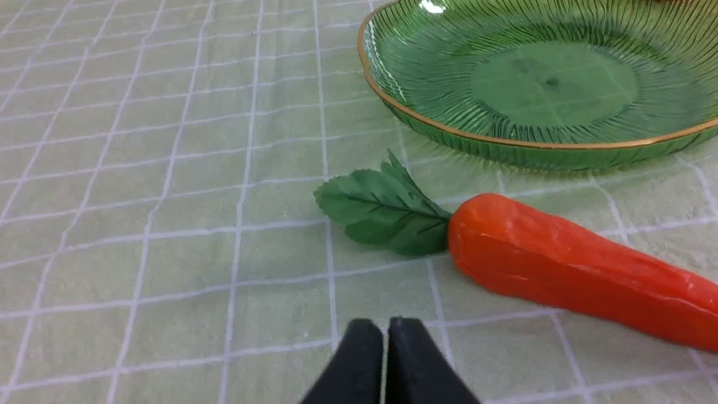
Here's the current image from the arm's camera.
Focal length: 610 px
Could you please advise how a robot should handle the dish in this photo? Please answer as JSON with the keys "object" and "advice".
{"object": "green glass dish with a gold-coloured rim", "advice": "It looks like glass, so grip the rim gently but securely, keep it level, move slowly and set it down softly to avoid chipping or breaking it."}
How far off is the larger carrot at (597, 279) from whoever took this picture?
244 millimetres
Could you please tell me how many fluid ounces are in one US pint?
One US pint is 16 US fluid ounces.
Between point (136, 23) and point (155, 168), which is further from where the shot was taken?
point (136, 23)
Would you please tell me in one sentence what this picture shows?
A shiny red-orange object shaped like a carrot or pepper, with green leaves at one end, lies on a pale cloth with white grid lines near a ribbed green glass dish, while the dark tips of a gripper show at the bottom.
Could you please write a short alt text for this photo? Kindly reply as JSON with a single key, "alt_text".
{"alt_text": "A red-orange carrot-shaped object with green leaves lying on a checked cloth beside a green glass dish, with a dark gripper at the bottom edge."}
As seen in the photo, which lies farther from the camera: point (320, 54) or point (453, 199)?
point (320, 54)
